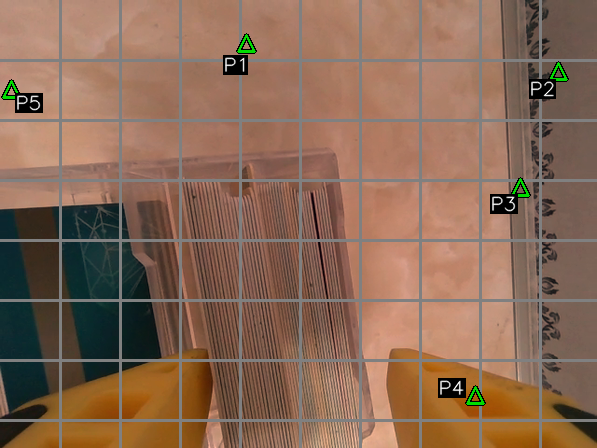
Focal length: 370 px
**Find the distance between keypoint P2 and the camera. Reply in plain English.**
Keypoint P2 sits 26.1 centimetres from the camera.

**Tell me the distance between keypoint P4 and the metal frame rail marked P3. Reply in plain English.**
distance from keypoint P4 to the metal frame rail marked P3 is roughly 24.5 centimetres

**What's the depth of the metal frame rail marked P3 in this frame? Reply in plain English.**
The z-distance from the camera to the metal frame rail marked P3 is 26.9 centimetres.

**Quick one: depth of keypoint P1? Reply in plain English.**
Keypoint P1 lies at roughly 16.2 centimetres from the camera.

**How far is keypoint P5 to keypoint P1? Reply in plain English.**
Straight-line distance, keypoint P5 to keypoint P1: 9.2 centimetres.

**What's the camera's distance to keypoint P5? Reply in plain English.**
The camera is separated from keypoint P5 by 13.2 centimetres.

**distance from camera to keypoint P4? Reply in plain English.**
From the viewpoint of this photo, keypoint P4 is 7.1 centimetres away.

